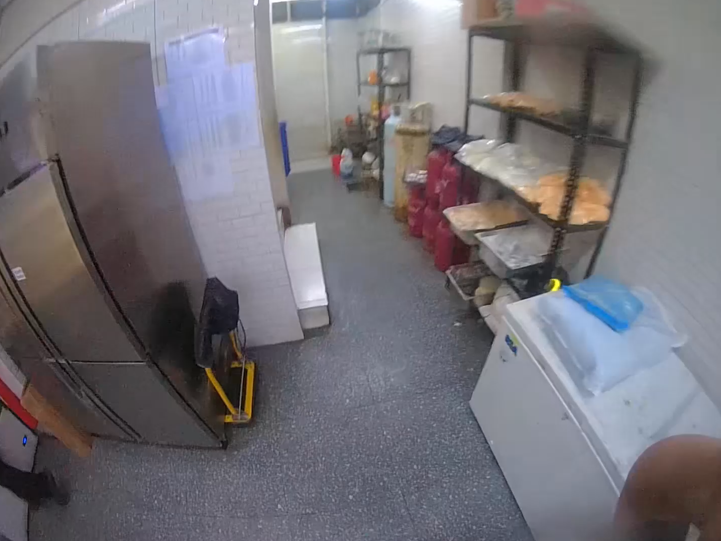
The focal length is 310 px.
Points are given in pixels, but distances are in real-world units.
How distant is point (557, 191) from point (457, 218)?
0.701 metres

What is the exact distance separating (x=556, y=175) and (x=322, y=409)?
185.8 centimetres

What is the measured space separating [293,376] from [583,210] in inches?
72.98

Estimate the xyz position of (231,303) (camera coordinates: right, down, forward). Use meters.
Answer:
(-0.637, 0.164, 1.434)

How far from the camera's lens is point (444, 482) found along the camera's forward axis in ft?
4.068

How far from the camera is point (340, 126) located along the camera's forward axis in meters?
4.818

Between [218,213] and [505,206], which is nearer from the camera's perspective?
[218,213]

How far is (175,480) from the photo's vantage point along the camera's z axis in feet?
3.728

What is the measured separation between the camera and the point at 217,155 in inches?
50.08

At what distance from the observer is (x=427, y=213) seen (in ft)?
8.808

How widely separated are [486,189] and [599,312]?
5.088ft

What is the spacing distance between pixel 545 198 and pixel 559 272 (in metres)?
0.419

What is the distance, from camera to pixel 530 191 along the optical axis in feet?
4.343

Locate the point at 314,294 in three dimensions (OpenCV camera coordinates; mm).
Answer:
(-336, 178, 2276)

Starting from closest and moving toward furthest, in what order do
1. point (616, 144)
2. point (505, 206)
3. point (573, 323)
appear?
point (573, 323) < point (616, 144) < point (505, 206)

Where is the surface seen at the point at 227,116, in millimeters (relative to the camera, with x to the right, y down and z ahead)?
(-613, -691, 1191)

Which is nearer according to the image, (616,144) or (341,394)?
(616,144)

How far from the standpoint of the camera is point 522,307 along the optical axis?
1069 millimetres

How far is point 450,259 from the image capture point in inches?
96.09

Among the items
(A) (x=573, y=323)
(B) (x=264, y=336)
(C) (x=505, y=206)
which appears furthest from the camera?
(C) (x=505, y=206)

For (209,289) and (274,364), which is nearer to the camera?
(209,289)

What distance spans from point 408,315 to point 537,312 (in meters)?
1.337

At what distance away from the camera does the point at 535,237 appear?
1642 millimetres
